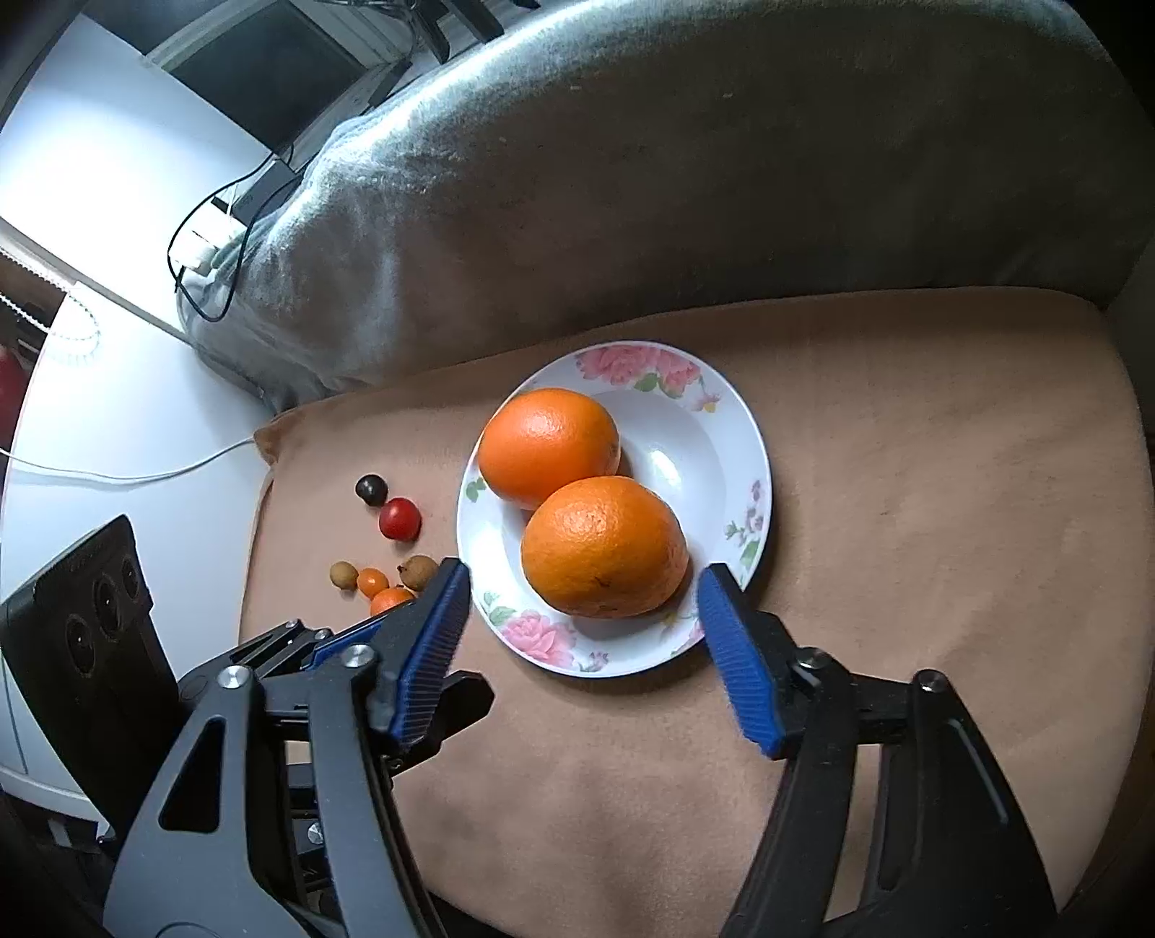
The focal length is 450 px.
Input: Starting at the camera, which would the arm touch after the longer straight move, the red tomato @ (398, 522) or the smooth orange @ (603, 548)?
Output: the red tomato
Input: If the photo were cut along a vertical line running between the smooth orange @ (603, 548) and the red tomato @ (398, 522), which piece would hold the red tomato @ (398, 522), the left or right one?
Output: left
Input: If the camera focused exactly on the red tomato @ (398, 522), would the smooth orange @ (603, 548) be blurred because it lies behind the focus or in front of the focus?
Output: in front of the focus
